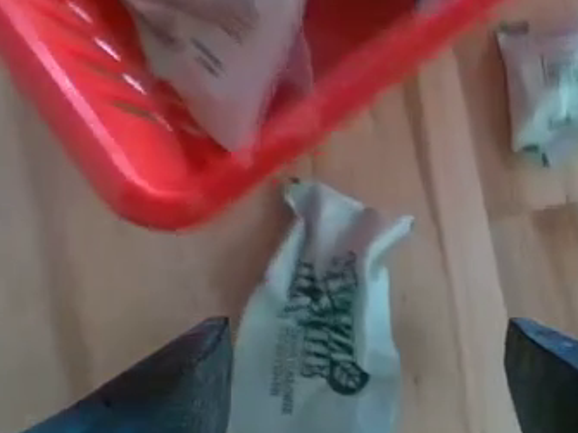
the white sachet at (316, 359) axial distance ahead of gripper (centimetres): 0.6
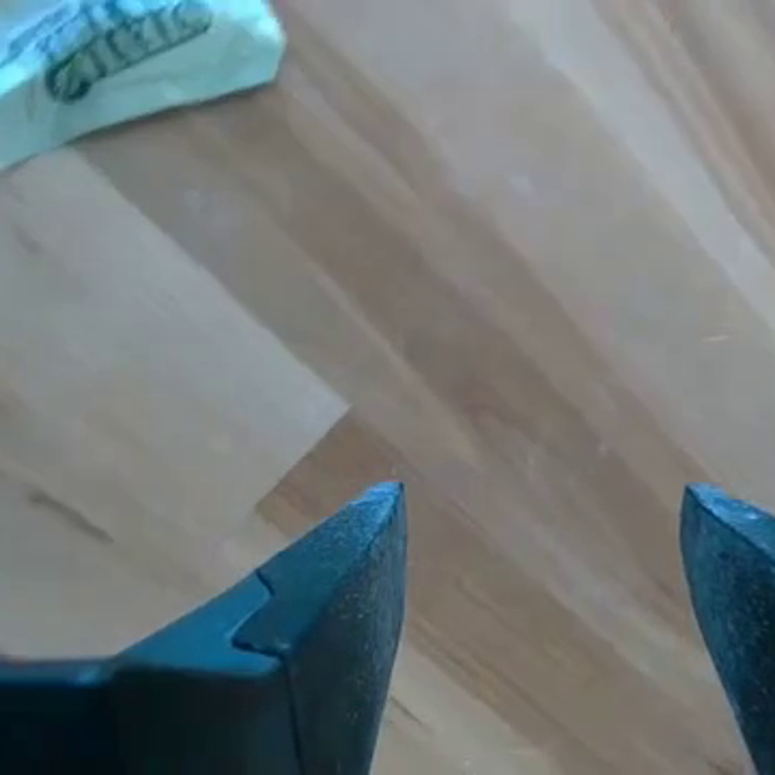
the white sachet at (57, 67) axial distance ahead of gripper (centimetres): 5.1
